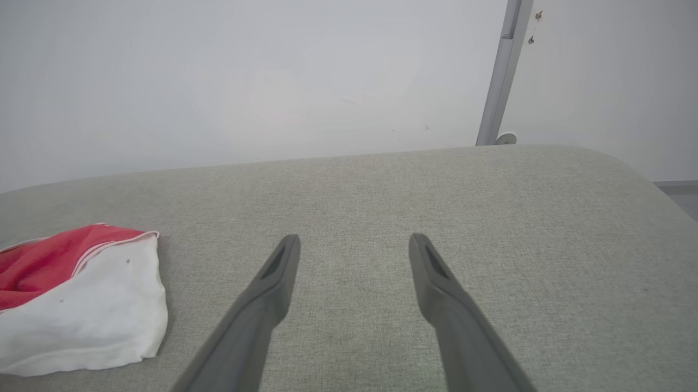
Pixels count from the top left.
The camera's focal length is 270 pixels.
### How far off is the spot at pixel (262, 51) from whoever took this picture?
44.2 centimeters

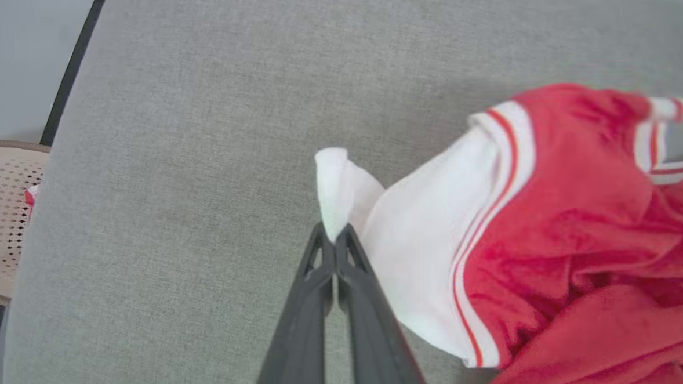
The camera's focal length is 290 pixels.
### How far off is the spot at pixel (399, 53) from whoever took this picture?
20.4 centimeters

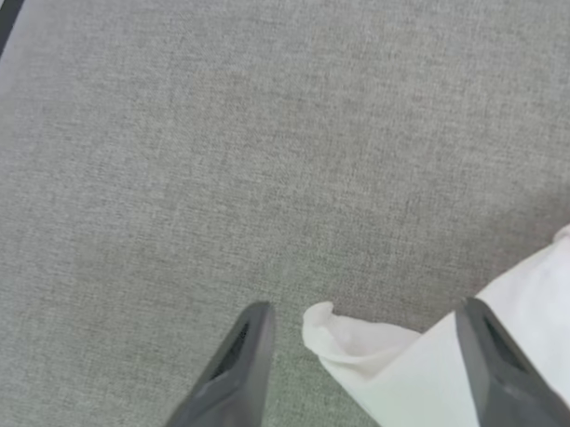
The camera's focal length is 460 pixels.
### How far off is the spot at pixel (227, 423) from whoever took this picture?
7.5 centimeters

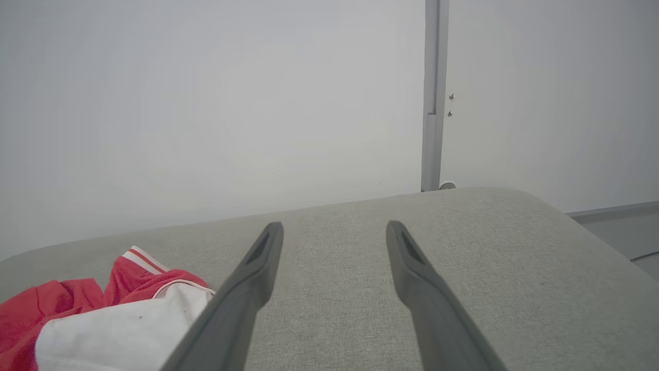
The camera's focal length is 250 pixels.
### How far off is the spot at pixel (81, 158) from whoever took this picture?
56.1 centimeters

